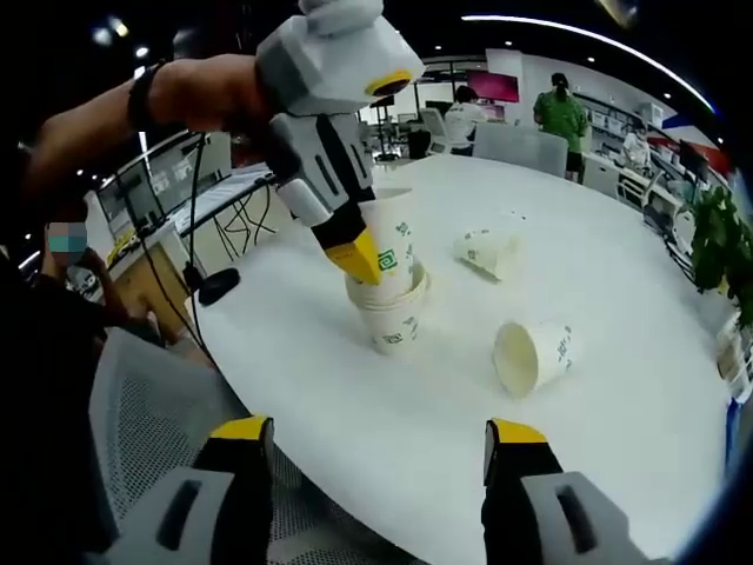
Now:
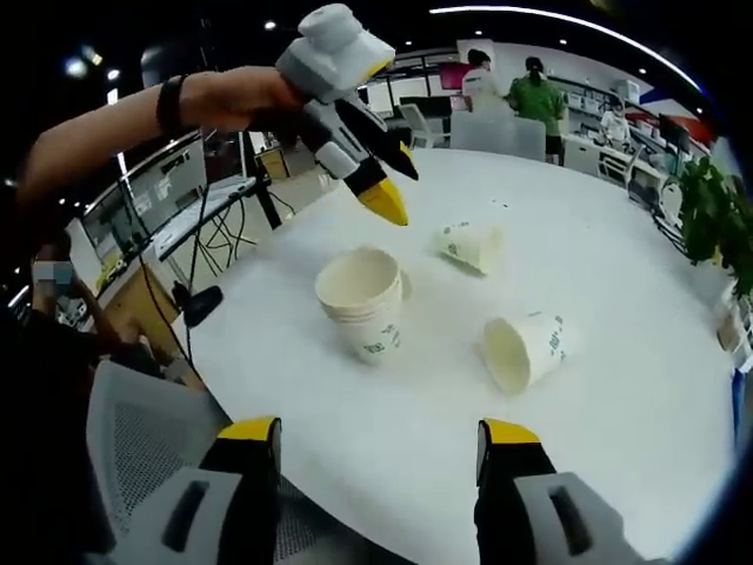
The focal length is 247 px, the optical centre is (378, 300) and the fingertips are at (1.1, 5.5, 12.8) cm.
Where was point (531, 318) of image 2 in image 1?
[541, 325]
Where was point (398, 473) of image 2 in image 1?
[406, 466]
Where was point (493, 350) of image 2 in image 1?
[504, 352]
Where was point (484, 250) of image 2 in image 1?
[500, 258]
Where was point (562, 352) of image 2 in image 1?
[569, 360]
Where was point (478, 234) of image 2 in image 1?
[496, 243]
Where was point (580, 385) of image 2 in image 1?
[582, 394]
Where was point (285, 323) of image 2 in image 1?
[301, 310]
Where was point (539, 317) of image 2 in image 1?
[549, 325]
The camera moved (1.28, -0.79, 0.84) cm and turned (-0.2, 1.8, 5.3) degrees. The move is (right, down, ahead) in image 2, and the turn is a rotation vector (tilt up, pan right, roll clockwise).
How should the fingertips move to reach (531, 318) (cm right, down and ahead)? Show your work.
Same point in image 1: (541, 325)
Lens distortion: too large to triangulate
Depth: about 19.2 cm
Right of the camera: about 13.8 cm
Down from the camera: about 1.6 cm
From the fingertips = (right, down, depth) - fingertips = (13.8, 1.6, 19.2) - (1.1, 5.5, 12.8) = (12.7, -3.9, 6.4) cm
If I closed now, would that point be between the fingertips? no
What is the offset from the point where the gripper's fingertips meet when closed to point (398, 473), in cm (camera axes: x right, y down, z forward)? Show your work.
Same point in image 1: (406, 466)
Lens distortion: too large to triangulate
Depth: about 17.5 cm
Right of the camera: about 1.7 cm
Down from the camera: about 15.0 cm
From the fingertips = (right, down, depth) - fingertips = (1.7, 15.0, 17.5) - (1.1, 5.5, 12.8) = (0.6, 9.5, 4.7) cm
If I closed now, would that point be between the fingertips? no
